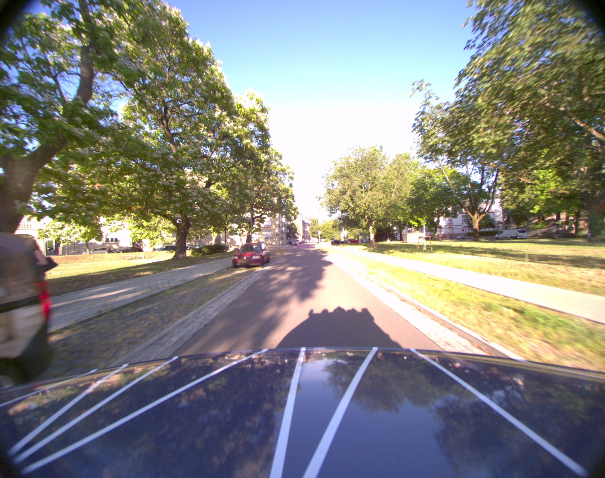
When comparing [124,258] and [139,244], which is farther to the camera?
[139,244]

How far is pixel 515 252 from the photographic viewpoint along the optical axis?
44.9ft

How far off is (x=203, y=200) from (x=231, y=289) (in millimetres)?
8568

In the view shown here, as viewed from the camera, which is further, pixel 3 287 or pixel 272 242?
pixel 272 242

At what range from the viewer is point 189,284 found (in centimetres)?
816

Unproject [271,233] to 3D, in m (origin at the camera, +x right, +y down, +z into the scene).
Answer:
(-9.27, -2.14, 60.45)

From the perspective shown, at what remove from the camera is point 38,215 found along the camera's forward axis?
6161 millimetres

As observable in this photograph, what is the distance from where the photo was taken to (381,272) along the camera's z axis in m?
9.39

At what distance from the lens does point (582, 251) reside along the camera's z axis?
11910 millimetres

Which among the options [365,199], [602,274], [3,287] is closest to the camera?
[3,287]

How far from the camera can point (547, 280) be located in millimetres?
6080

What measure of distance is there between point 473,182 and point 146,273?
3917cm

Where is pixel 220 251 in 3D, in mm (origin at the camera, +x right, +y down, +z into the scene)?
(-9965, 1162, 25523)

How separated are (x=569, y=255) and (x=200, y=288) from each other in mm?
17583

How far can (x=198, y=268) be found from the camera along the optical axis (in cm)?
1305

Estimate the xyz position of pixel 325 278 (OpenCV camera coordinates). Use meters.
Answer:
(0.90, 1.55, 8.91)

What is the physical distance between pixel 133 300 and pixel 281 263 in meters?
10.1

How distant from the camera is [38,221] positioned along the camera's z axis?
6.09 m

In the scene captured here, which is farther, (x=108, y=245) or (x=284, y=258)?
(x=108, y=245)

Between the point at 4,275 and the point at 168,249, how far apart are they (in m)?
50.1

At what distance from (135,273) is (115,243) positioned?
5351 cm

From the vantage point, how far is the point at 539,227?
4390 centimetres

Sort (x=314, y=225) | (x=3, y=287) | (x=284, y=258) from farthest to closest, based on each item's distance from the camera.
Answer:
(x=314, y=225) > (x=284, y=258) > (x=3, y=287)
